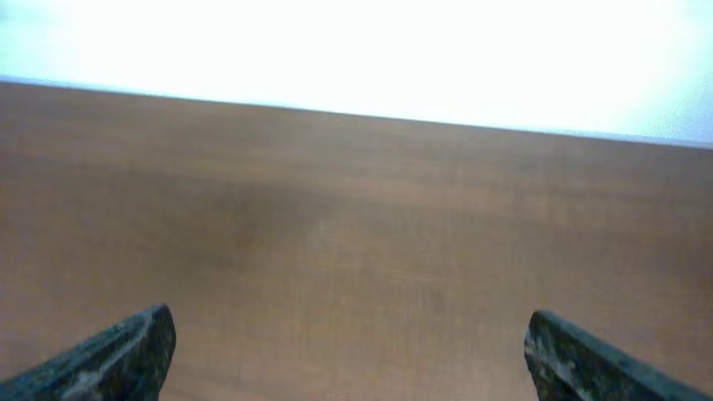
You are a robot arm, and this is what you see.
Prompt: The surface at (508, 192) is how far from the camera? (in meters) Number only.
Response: 0.449

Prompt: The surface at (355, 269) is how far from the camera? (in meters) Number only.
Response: 0.400

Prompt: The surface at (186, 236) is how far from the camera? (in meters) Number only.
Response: 0.433

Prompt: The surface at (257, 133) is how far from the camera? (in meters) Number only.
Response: 0.525

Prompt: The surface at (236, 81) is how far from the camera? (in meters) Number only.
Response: 0.531

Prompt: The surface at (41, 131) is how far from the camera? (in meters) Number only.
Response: 0.550

